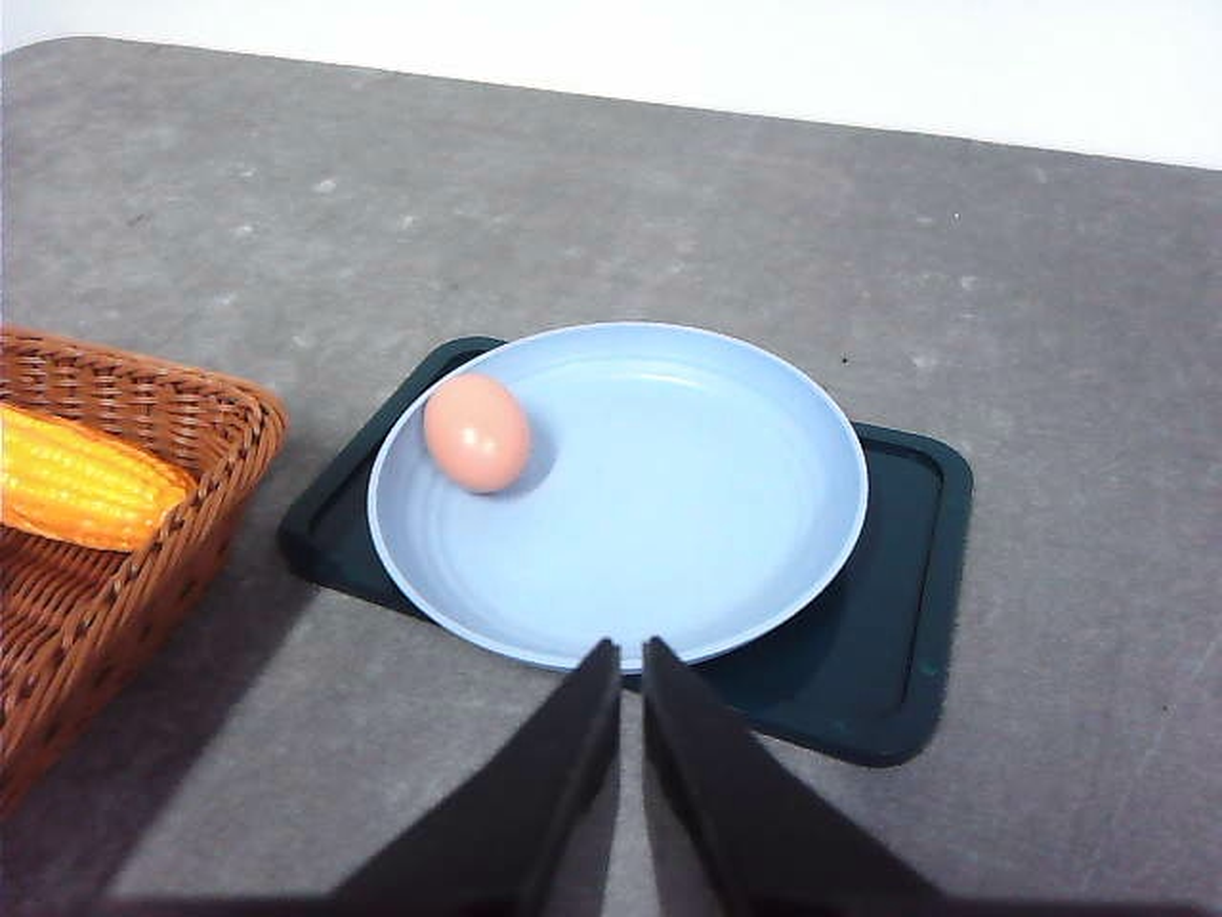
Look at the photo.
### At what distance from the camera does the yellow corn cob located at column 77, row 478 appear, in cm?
About 32.8 cm.

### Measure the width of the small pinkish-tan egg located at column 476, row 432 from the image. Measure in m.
About 0.050 m.

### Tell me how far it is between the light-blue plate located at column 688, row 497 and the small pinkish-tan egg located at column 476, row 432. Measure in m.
About 0.094 m.

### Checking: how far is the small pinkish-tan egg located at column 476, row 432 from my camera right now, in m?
About 0.350 m.

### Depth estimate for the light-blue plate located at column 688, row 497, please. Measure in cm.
About 37.1 cm.

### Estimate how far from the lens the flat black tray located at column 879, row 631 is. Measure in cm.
About 32.5 cm.

